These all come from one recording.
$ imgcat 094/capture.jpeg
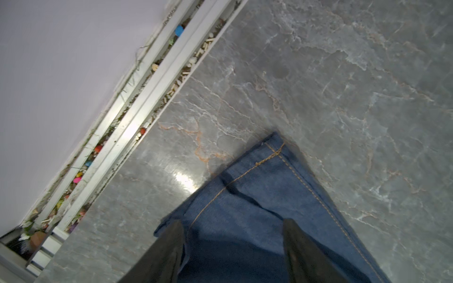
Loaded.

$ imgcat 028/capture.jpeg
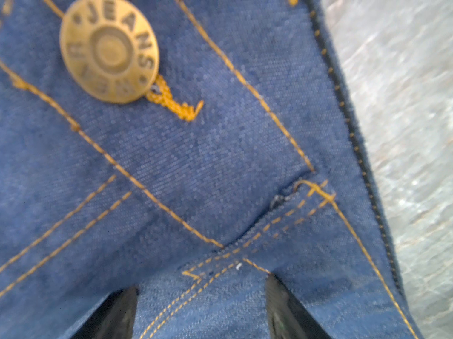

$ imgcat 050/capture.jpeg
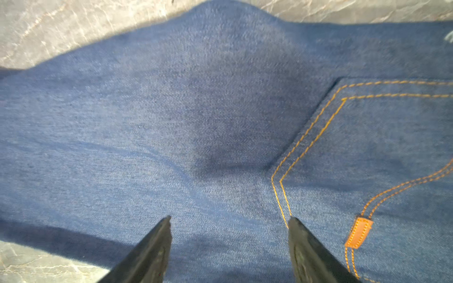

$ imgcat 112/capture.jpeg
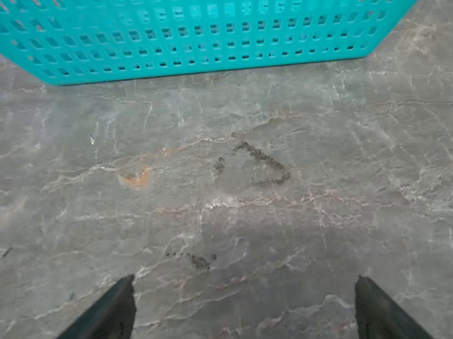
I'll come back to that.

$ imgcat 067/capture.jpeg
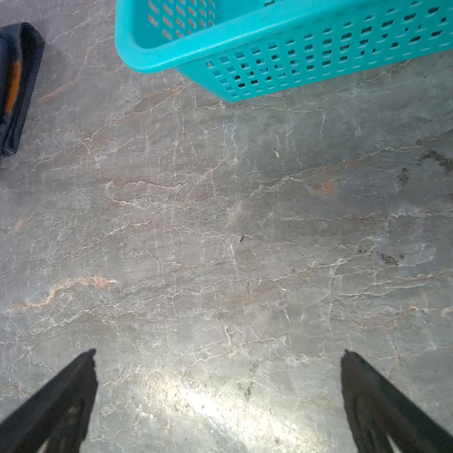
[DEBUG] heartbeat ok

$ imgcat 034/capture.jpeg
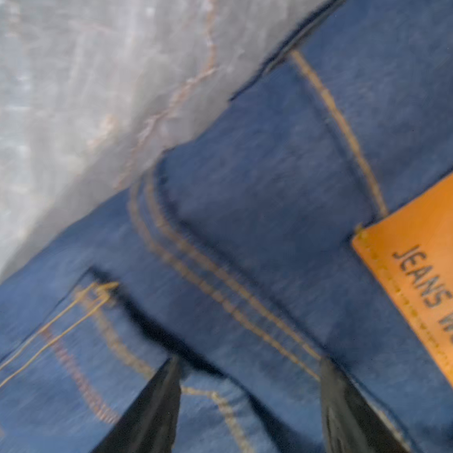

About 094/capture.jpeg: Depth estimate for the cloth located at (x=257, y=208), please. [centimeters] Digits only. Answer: 16.0
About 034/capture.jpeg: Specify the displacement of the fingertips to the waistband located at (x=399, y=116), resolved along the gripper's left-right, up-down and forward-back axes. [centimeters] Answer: right: 4.4, up: 7.9, forward: 1.8
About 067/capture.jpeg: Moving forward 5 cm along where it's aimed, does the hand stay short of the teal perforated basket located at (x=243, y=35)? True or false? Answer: True
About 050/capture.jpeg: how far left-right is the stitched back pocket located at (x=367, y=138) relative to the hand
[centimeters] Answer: right: 9.6
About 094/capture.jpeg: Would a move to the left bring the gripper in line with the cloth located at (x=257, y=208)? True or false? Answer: False
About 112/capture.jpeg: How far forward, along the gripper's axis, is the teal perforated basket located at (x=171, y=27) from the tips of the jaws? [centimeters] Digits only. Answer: 11.6
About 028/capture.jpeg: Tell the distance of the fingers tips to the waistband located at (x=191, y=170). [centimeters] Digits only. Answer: 5.8
